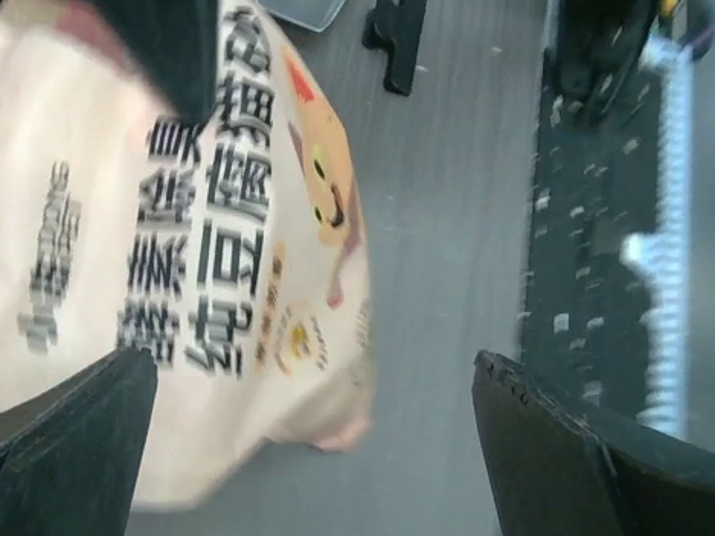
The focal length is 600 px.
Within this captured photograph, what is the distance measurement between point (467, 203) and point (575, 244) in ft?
0.290

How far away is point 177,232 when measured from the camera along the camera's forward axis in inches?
8.89

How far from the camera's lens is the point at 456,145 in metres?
0.465

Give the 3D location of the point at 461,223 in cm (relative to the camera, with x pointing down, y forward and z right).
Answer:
(-3.3, 45.0, 7.6)

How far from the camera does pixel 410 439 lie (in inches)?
15.92

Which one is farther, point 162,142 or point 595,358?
point 595,358

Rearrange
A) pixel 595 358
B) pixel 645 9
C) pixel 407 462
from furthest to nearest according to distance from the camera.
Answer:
pixel 645 9 → pixel 595 358 → pixel 407 462

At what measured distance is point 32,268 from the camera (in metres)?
0.205

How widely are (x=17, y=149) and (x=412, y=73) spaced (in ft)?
1.066

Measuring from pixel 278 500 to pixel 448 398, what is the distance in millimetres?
135

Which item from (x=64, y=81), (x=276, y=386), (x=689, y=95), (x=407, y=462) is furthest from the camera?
(x=689, y=95)

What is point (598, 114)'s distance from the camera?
48.9cm

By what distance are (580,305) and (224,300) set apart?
0.310 metres

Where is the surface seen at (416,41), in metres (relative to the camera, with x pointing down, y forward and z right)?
(-0.176, 0.474, 0.046)

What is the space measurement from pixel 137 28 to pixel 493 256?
296mm

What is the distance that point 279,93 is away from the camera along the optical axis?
0.849 feet

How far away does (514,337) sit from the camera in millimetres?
435

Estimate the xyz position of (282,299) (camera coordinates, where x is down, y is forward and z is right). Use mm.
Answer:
(14, 257, -32)

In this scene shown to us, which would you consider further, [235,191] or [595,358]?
[595,358]

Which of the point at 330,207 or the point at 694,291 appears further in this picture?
the point at 694,291

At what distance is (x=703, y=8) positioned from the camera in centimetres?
53.9

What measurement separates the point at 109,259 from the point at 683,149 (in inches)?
18.16

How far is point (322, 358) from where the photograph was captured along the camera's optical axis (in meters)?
0.284
